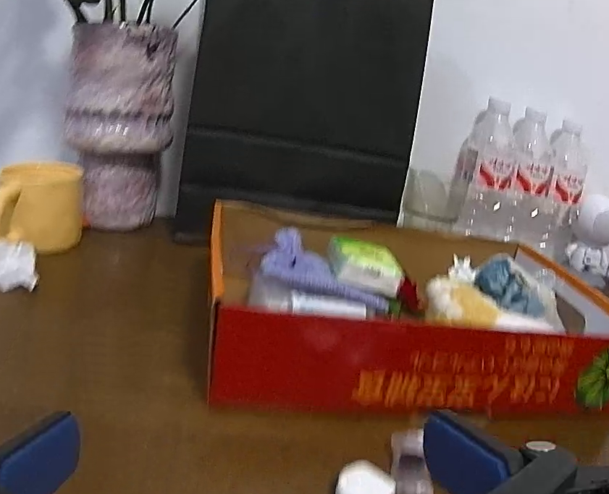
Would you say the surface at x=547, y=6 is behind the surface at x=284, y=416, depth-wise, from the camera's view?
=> yes
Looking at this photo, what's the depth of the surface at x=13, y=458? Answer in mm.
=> 95 millimeters
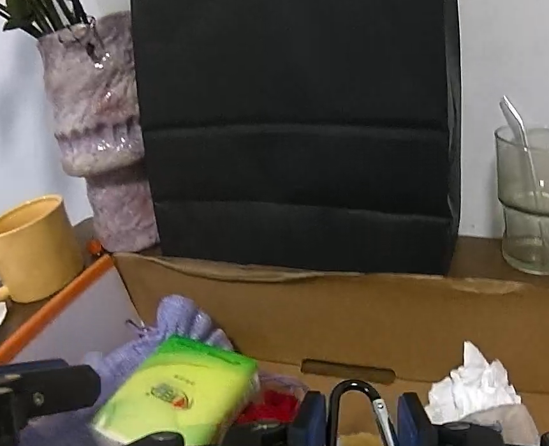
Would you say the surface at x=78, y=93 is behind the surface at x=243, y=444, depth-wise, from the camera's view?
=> yes
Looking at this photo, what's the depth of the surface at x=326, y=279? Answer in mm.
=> 248 millimeters
